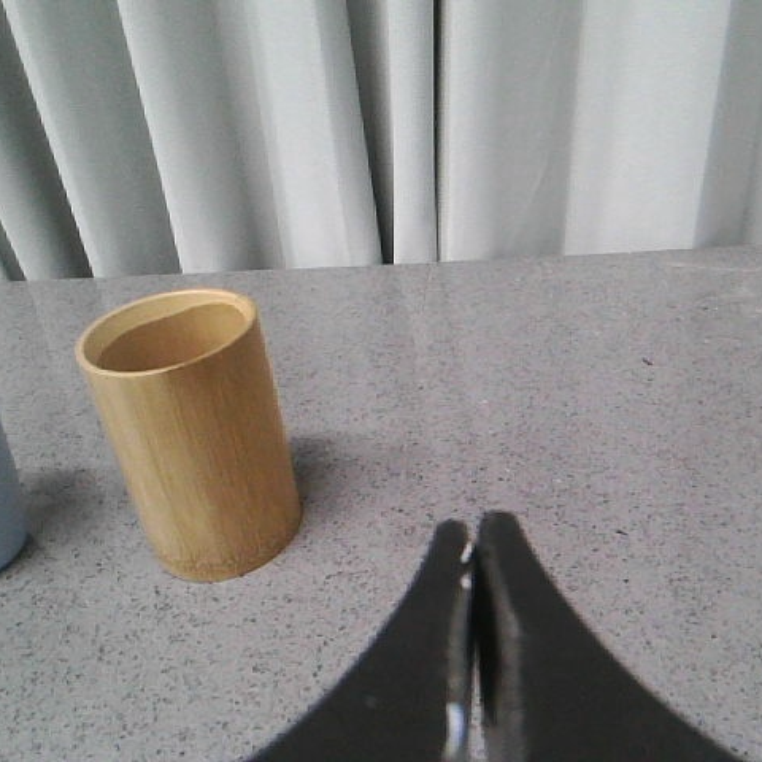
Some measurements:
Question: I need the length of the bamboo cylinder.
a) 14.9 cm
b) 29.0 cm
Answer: a)

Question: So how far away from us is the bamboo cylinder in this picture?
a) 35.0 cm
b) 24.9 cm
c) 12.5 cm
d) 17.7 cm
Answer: a)

